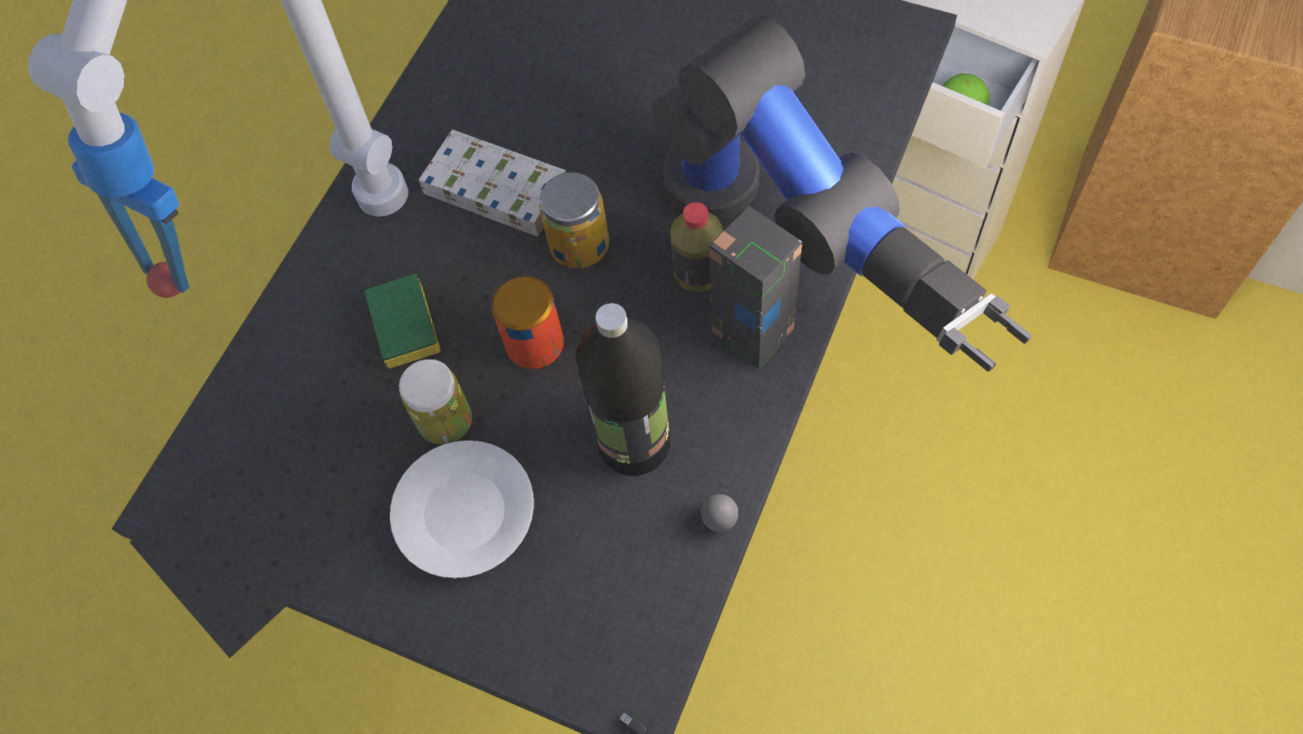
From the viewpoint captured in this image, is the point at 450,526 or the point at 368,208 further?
the point at 368,208

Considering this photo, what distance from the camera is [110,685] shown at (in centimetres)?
220.3

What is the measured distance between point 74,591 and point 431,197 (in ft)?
4.052

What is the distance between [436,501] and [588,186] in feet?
1.402

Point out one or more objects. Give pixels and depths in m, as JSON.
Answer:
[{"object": "ball", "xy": [719, 512], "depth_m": 1.355}, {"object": "plug", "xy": [633, 725], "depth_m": 1.284}]

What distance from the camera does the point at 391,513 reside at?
1.402 metres

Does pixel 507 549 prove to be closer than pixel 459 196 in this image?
Yes

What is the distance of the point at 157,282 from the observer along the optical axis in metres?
1.284

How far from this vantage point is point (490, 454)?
4.699ft

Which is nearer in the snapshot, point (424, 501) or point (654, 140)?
point (424, 501)

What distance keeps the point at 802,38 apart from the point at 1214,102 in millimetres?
725

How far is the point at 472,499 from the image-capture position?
142.0 centimetres

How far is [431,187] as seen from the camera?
1.604m

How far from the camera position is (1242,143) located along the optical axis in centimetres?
197.8

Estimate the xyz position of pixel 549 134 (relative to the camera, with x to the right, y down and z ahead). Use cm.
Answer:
(-14.2, -32.4, 166.4)

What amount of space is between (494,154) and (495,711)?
104.8 centimetres

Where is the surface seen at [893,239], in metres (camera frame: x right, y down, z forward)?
(0.267, -0.140, 1.314)

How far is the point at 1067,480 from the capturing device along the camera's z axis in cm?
227.0
